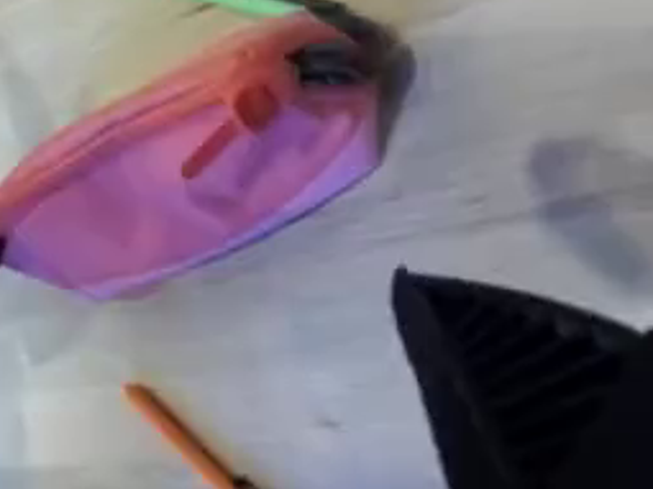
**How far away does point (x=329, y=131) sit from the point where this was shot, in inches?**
15.2 in

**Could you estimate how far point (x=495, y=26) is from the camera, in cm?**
38.7 cm

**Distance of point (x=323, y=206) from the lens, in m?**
0.438 m

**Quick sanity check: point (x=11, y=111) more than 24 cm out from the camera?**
yes

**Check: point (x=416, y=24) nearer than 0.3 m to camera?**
no

